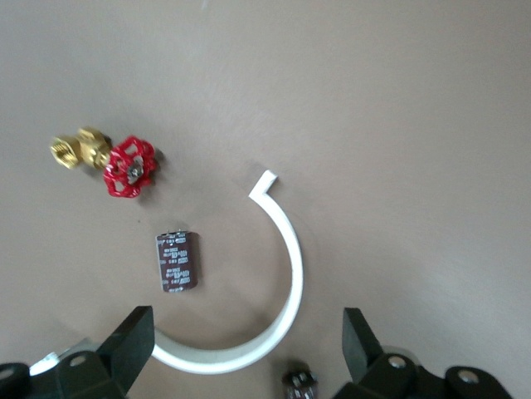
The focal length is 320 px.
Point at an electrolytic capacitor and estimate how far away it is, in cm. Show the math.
Pixel: (176, 247)
Edge pixels: (175, 232), (182, 290)
Apparent span = sqrt((182 - 175)^2 + (290 - 232)^2) = 58 px
True span ≈ 4.8 cm
Depth = focal length * true span / apparent span = 320 * 4.8 / 58 = 26.5 cm
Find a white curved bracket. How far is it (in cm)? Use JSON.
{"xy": [183, 357], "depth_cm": 26.8}
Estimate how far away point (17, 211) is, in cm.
29.7
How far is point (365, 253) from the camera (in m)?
0.27
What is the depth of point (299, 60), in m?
0.27
